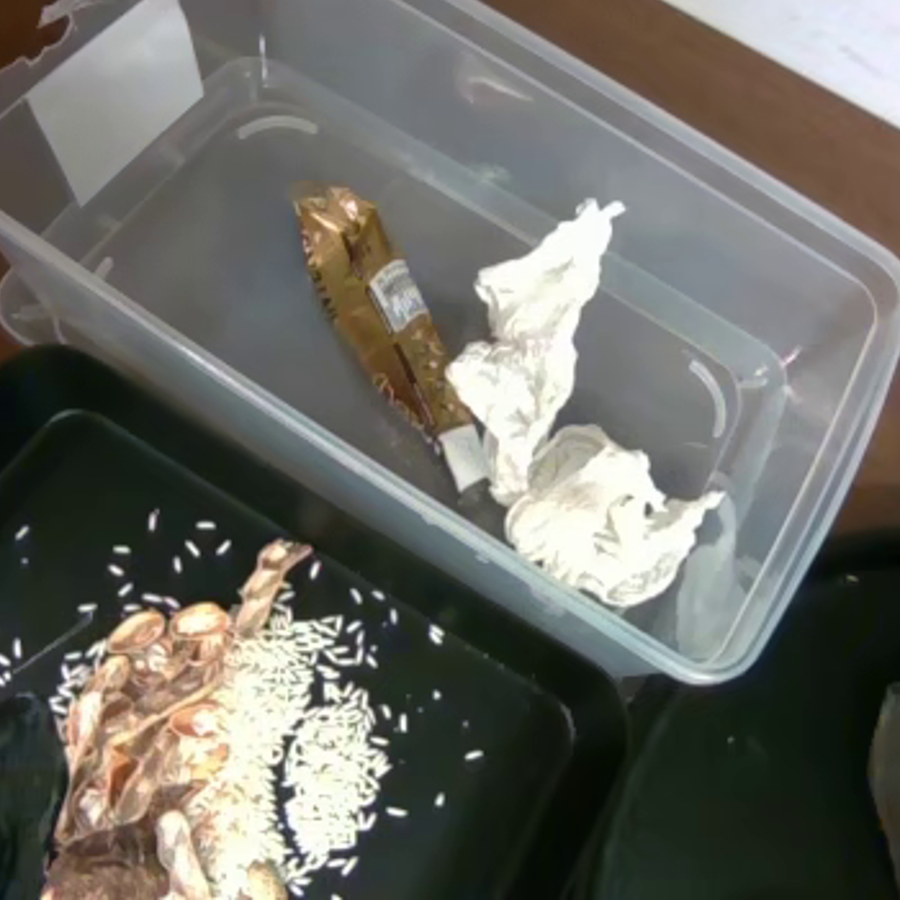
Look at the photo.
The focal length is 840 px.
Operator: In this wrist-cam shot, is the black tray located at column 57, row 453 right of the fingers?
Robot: No.
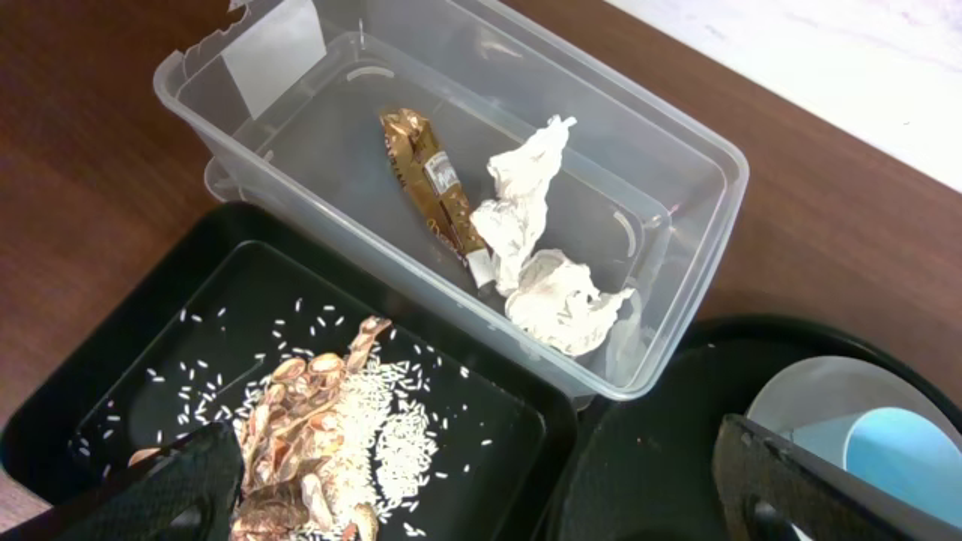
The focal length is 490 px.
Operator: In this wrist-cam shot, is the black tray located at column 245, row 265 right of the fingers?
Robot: No.
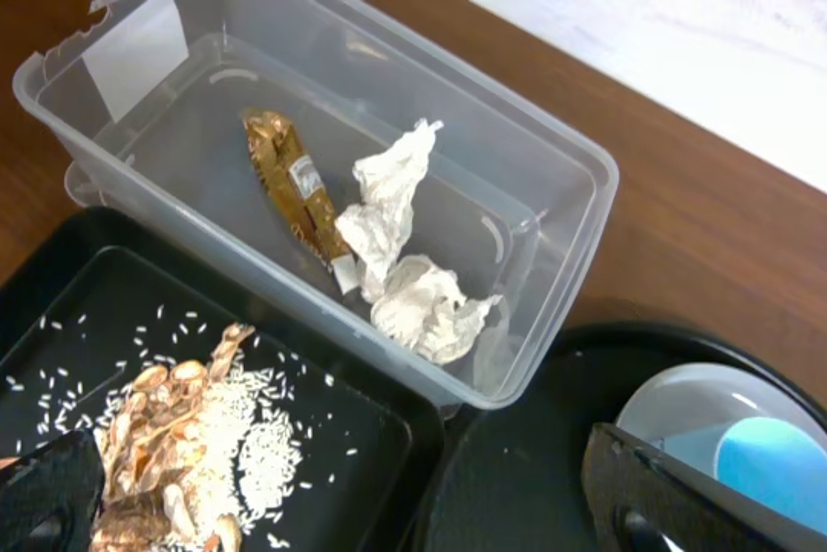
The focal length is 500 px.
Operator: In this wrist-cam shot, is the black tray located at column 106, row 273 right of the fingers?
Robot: No.
